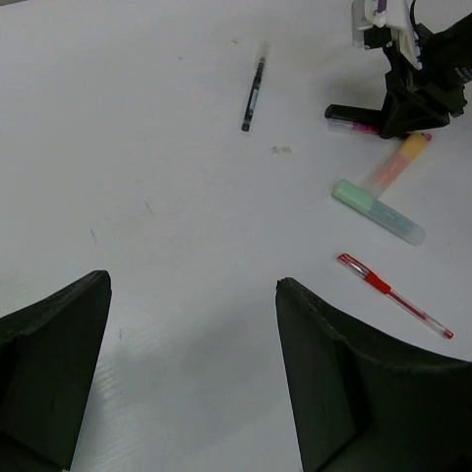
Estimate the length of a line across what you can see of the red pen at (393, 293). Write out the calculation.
Actual span ≈ 15.0 cm
Edges: (339, 254), (452, 336)
Span in the image = √((452 − 339)² + (336 − 254)²) = 140 px
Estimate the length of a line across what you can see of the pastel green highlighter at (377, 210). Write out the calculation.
Actual span ≈ 11.9 cm
Edges: (336, 185), (423, 238)
Span in the image = √((423 − 336)² + (238 − 185)²) = 102 px
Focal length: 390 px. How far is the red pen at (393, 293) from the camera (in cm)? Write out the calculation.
Distance from the camera = focal length × actual span / span in the image = 390 × 15.0 / 140 = 41.8 cm
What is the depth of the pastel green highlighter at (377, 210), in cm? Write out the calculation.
Distance from the camera = focal length × actual span / span in the image = 390 × 11.9 / 102 = 45.5 cm
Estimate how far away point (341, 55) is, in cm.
52.9
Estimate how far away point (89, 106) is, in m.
0.44
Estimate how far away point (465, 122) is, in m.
0.53
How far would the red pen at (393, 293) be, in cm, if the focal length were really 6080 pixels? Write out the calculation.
Distance from the camera = focal length × actual span / span in the image = 6080 × 15.0 / 140 = 651.4 cm
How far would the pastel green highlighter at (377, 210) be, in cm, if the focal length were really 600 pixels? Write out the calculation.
Distance from the camera = focal length × actual span / span in the image = 600 × 11.9 / 102 = 70.0 cm
